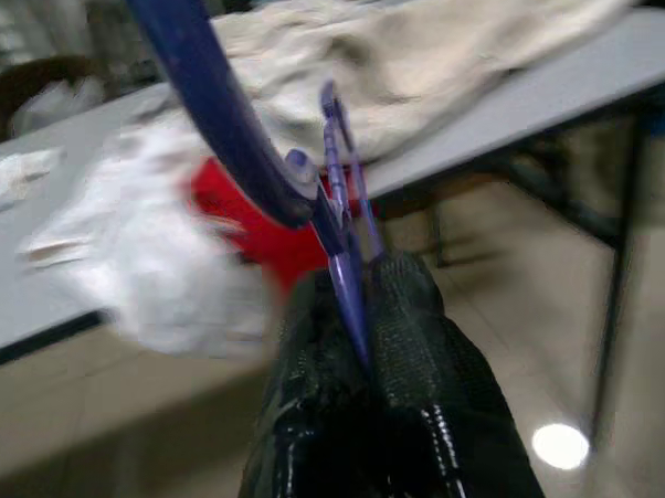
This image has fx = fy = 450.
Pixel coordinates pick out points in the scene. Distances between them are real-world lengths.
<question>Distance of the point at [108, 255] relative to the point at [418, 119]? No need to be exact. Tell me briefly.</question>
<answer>Roughly 245 mm in a straight line.</answer>
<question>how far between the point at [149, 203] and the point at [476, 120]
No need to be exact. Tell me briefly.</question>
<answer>They're about 257 mm apart.</answer>
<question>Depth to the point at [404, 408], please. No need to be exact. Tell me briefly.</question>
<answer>I'd estimate 56 mm.</answer>
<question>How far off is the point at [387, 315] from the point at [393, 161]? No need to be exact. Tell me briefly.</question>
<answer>Best guess: 276 mm.</answer>
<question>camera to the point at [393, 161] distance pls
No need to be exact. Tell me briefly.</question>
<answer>Roughly 331 mm from the viewpoint.</answer>
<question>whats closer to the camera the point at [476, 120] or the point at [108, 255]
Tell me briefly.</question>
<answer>The point at [108, 255] sits closer.</answer>
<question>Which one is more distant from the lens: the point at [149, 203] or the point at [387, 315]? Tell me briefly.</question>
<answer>The point at [149, 203] is farther.</answer>
